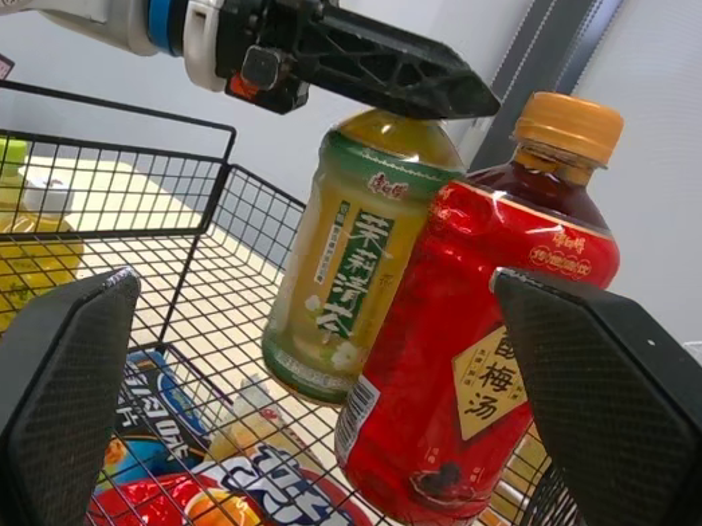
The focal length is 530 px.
Q: Depth estimate for the green-capped bottle at pixel (385, 163), please.
1: 19.4 cm
2: 33.4 cm
3: 57.6 cm
A: 1
Q: I need the width of the orange cap. Answer in cm.
A: 1.5 cm
